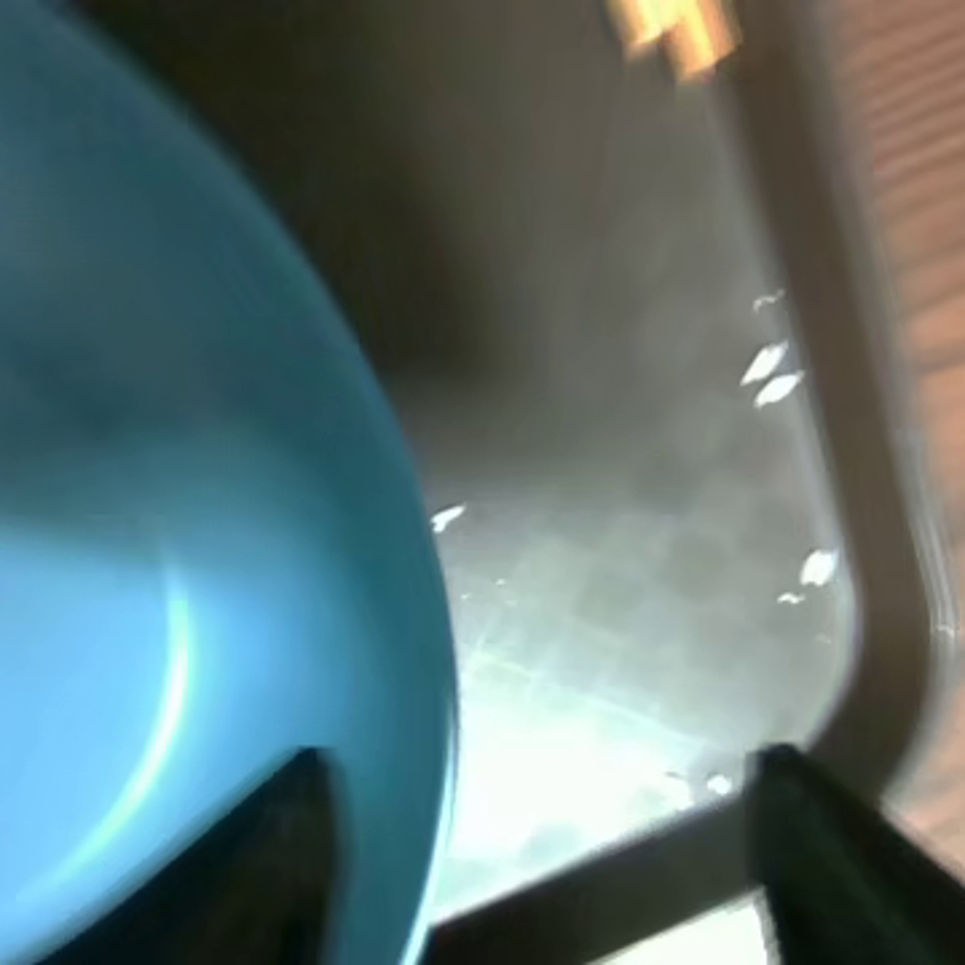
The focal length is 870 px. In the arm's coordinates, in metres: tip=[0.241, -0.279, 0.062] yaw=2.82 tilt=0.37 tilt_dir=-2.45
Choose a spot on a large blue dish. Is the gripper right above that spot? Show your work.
Large blue dish: pixel (57, 574)
Going straight down, the gripper lands at: (457, 617)
Gap right in the image ~ -0.064 m
Gap up in the image ~ 0.012 m
Image right, in the arm's axes = (cos(yaw), sin(yaw)) = (cos(2.82), sin(2.82)) = (-0.949, 0.316)
Image up, in the arm's axes = (-sin(yaw), cos(yaw)) = (-0.316, -0.949)
Move = gap right * image right + gap up * image up = -0.064 * (-0.949, 0.316) + 0.012 * (-0.316, -0.949) = (0.057, -0.032) m
Target = tip + move = (0.241, -0.279) + (0.057, -0.032) = (0.298, -0.311) m
Distance to move = sqrt(0.057**2 + (-0.032)**2) = 0.065 m
Lined up (within 0.02 m)? 0.065 >= 0.02, so no
